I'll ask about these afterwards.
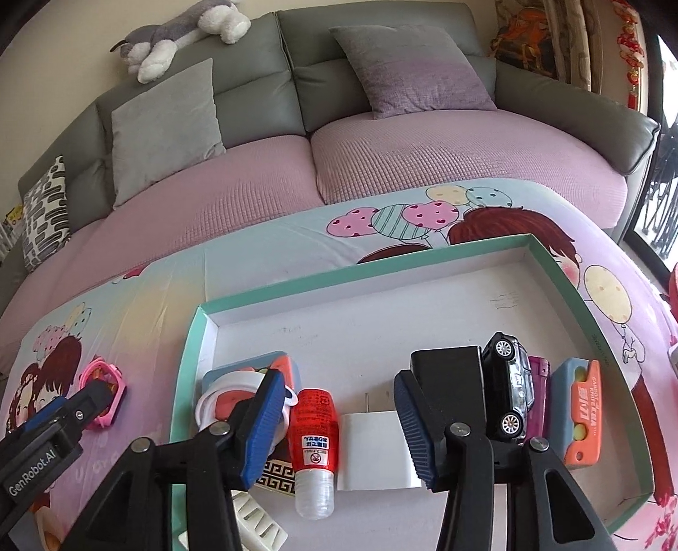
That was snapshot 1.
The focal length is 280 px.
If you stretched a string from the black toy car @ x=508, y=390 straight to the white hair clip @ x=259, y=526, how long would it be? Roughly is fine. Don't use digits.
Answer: one hundred forty-nine millimetres
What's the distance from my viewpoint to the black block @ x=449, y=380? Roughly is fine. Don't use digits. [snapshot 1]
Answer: one hundred thirty-one millimetres
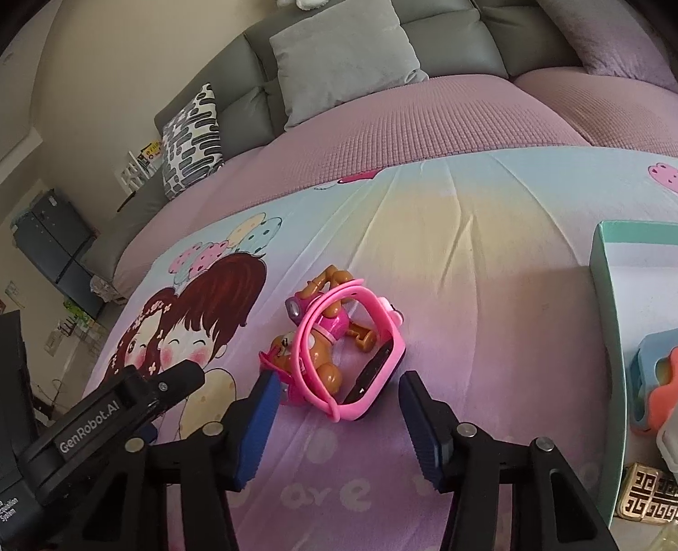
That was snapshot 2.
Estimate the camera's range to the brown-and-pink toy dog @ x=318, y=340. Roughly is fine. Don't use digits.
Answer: one hundred thirty-two millimetres
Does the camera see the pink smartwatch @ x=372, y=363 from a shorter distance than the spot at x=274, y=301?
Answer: yes
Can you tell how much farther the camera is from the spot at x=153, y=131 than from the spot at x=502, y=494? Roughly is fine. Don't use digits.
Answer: one thousand one hundred eighty-four millimetres
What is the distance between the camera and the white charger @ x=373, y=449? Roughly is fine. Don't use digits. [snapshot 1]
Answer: one hundred sixteen millimetres
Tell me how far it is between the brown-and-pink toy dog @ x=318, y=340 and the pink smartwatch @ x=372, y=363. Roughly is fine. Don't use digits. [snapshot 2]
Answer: twenty-eight millimetres
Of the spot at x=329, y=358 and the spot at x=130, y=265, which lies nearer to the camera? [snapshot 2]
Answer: the spot at x=329, y=358
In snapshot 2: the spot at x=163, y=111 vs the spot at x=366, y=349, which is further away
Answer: the spot at x=163, y=111
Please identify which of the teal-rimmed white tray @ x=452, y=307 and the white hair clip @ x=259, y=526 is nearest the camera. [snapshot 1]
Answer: the white hair clip
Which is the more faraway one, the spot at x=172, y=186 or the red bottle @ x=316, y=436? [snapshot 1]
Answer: the spot at x=172, y=186
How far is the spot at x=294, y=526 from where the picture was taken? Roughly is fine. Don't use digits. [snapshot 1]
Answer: one hundred nine millimetres
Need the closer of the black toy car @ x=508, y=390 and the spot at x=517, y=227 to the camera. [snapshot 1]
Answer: the black toy car @ x=508, y=390
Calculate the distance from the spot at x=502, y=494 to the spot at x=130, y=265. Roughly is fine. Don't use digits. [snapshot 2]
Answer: one thousand one hundred thirty-five millimetres
